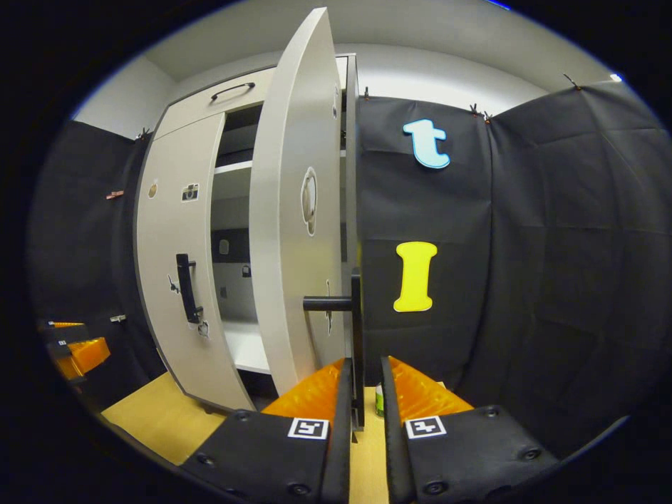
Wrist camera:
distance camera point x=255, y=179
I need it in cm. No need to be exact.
The depth of point x=255, y=179 is 11cm.
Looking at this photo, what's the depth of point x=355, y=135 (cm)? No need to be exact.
The depth at point x=355, y=135 is 36cm.
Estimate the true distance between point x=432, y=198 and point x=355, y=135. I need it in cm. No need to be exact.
The vector from point x=432, y=198 to point x=355, y=135 has a length of 62cm.
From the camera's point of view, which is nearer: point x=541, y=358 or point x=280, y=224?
In the depth comparison of point x=541, y=358 and point x=280, y=224, the closer one is point x=280, y=224.
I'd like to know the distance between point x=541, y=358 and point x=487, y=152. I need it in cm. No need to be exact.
The direct distance between point x=541, y=358 and point x=487, y=152 works out to 109cm.
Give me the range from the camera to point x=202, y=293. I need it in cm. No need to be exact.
Seen from the camera, point x=202, y=293 lies at a depth of 38cm.
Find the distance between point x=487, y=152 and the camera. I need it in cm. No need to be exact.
Point x=487, y=152 is at a depth of 85cm.
